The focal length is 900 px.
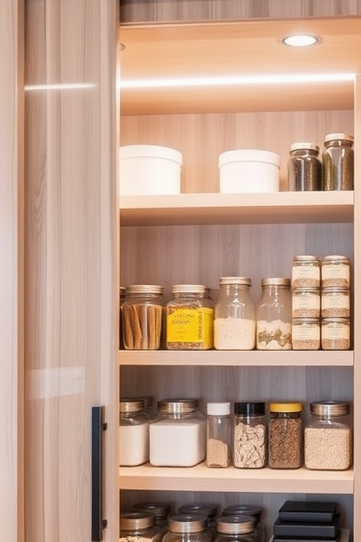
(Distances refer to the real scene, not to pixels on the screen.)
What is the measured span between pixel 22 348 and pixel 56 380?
0.35ft

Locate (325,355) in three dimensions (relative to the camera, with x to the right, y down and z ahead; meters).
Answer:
(0.40, 0.23, 2.44)

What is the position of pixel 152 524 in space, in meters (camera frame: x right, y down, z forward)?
(-0.09, 0.74, 2.59)

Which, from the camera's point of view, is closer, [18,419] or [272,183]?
[18,419]

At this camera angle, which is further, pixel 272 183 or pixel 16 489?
pixel 272 183

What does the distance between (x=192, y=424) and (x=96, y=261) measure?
27.7 inches

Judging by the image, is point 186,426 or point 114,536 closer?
point 114,536

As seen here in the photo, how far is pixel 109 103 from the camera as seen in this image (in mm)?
2140

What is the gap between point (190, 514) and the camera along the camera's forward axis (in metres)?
2.55

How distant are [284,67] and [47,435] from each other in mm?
1147

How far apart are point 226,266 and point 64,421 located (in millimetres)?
966

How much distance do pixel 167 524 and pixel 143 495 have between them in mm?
217

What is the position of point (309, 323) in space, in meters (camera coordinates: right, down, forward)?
(0.36, 0.15, 2.51)

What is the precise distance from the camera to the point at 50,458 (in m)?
2.10

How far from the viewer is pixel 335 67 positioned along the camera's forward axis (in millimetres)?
2465

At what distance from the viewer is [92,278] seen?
2.11 m

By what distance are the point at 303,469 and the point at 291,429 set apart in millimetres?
120

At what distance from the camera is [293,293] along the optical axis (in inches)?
100

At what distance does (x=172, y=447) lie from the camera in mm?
2567

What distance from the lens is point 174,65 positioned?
8.09 feet

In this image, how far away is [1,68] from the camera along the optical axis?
2.16 metres
